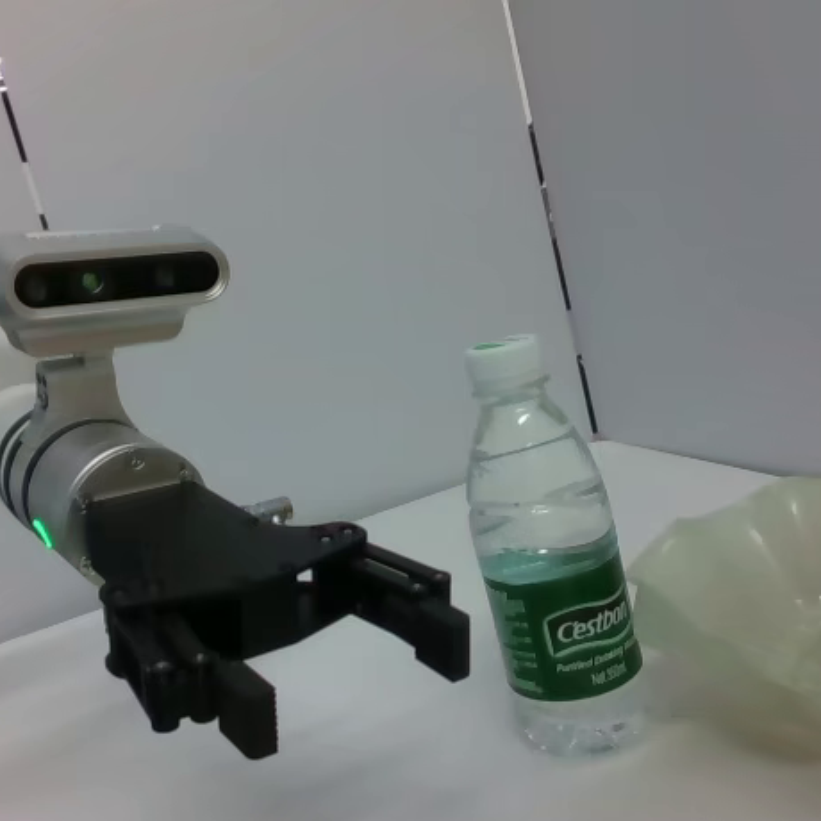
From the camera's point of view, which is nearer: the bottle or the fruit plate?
The bottle.
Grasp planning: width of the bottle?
5.9 centimetres.
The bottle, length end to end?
17.6 centimetres.
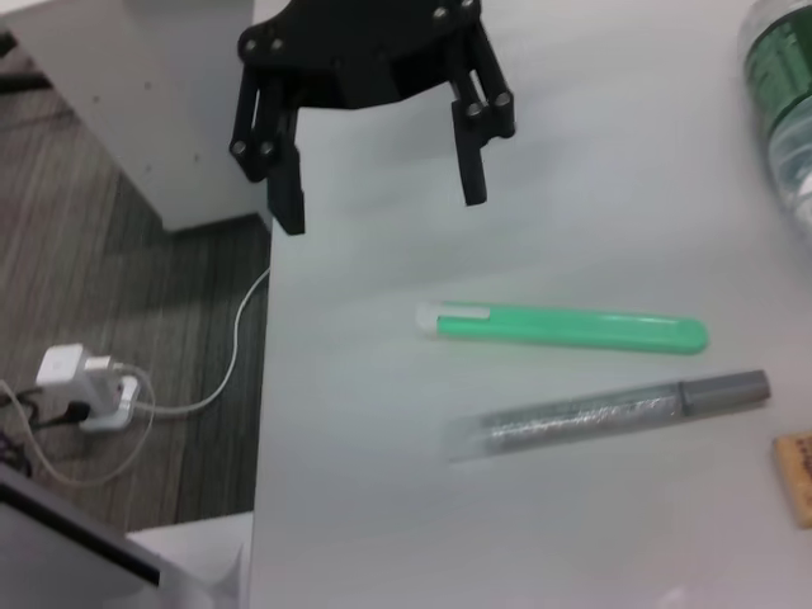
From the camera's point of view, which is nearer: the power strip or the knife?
The knife.
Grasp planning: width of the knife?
1.7 centimetres.
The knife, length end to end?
13.0 centimetres.
